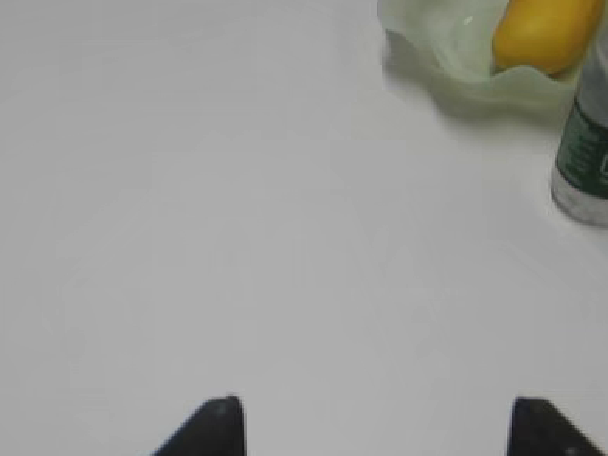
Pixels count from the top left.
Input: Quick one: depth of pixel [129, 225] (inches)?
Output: 18.0 in
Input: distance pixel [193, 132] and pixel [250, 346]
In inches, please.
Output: 6.7 in
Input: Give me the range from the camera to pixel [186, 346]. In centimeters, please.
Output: 40.2 cm
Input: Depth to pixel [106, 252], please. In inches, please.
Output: 17.5 in
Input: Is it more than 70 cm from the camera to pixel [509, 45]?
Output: no
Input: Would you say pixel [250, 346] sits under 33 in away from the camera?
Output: yes
